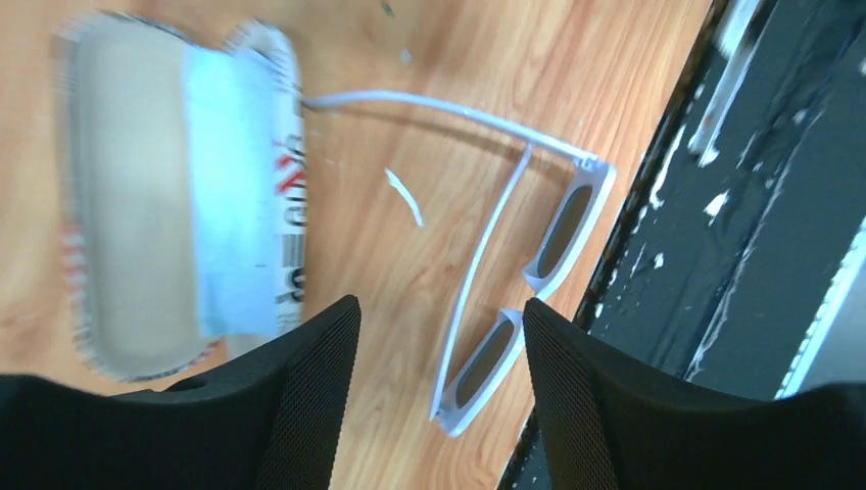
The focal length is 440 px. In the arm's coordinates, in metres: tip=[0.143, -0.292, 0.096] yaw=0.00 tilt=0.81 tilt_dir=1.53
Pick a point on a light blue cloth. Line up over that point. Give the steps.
Light blue cloth: pixel (230, 87)
Going straight down, the gripper lands at: (435, 274)
Gap right in the image ~ -0.097 m
Gap up in the image ~ 0.090 m
Image right, in the arm's axes = (cos(yaw), sin(yaw)) = (cos(0.00), sin(0.00)) = (1.000, 0.000)
Image up, in the arm's axes = (-sin(yaw), cos(yaw)) = (0.000, 1.000)
Move = gap right * image right + gap up * image up = -0.097 * (1.000, 0.000) + 0.090 * (0.000, 1.000) = (-0.097, 0.090) m
Target = tip + move = (0.143, -0.292) + (-0.097, 0.090) = (0.046, -0.202) m
Distance to move = sqrt((-0.097)**2 + 0.090**2) = 0.132 m
Lined up already (within 0.02 m)? 0.132 >= 0.02, so no
